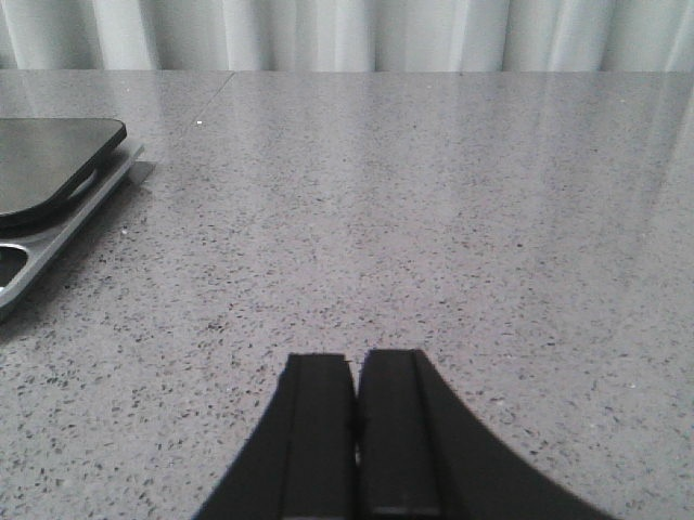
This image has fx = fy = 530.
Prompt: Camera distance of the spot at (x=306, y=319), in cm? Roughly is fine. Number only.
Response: 24

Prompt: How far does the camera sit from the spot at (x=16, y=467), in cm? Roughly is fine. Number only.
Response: 18

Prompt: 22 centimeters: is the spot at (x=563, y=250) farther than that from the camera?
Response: Yes

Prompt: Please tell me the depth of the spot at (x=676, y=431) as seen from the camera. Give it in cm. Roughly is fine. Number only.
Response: 19

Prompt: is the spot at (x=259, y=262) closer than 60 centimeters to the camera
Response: Yes

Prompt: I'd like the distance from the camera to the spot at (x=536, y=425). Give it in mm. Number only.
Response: 191

